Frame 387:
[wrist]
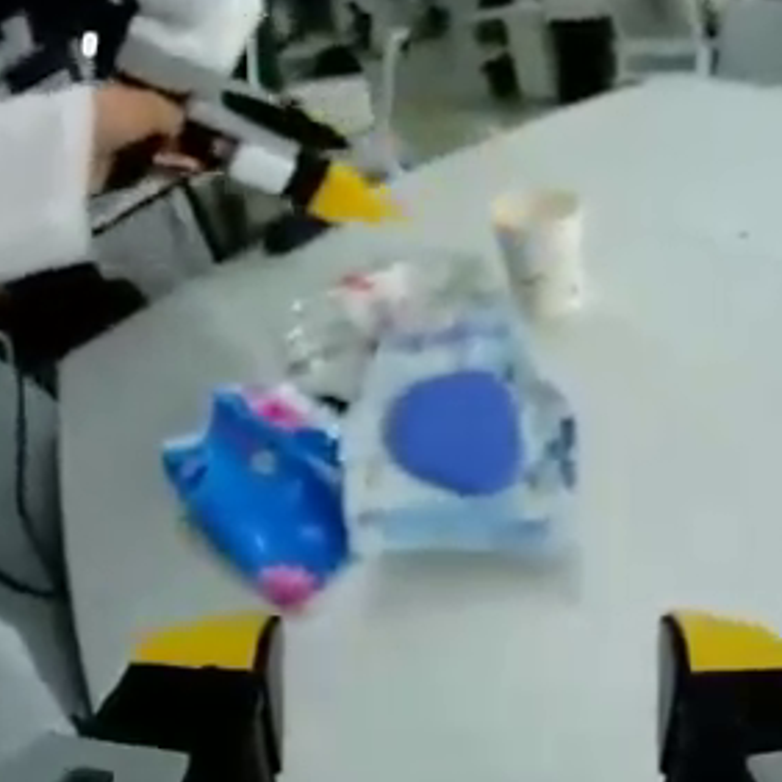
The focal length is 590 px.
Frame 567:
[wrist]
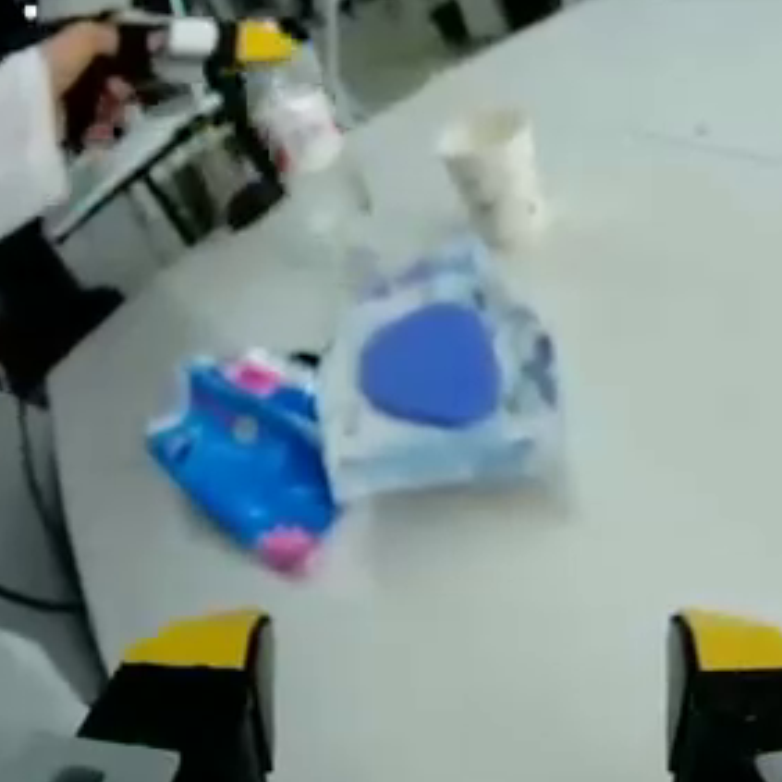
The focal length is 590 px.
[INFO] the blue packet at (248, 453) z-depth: 30.2 centimeters
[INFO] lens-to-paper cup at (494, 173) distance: 37.8 centimeters
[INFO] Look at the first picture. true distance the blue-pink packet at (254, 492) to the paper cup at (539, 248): 24.1 centimeters
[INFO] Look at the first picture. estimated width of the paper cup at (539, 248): 5.6 centimeters
